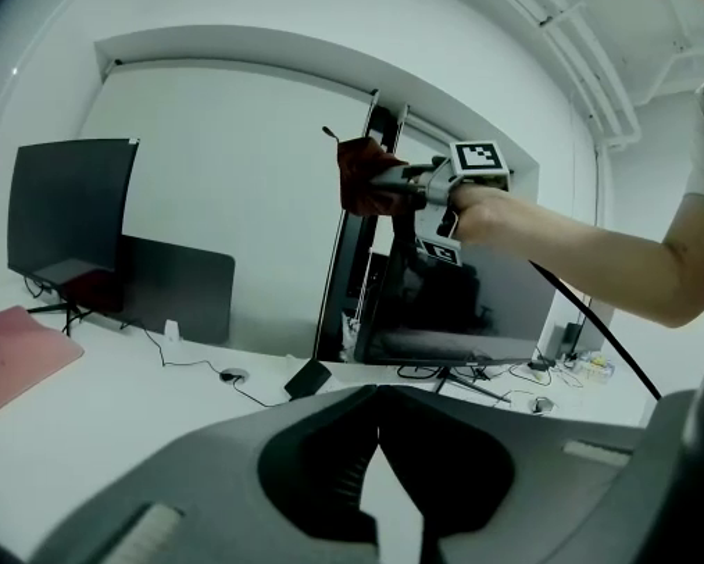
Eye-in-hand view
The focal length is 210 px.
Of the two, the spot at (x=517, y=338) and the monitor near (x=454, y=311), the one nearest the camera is the monitor near (x=454, y=311).
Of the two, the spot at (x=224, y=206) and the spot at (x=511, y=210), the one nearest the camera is the spot at (x=511, y=210).
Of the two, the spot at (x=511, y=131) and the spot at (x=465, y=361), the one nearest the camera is the spot at (x=465, y=361).
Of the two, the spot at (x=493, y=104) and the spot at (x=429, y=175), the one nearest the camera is the spot at (x=429, y=175).
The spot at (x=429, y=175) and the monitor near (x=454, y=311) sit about three hundred nineteen millimetres from each other.
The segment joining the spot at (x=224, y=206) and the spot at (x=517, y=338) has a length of one thousand thirty-two millimetres.
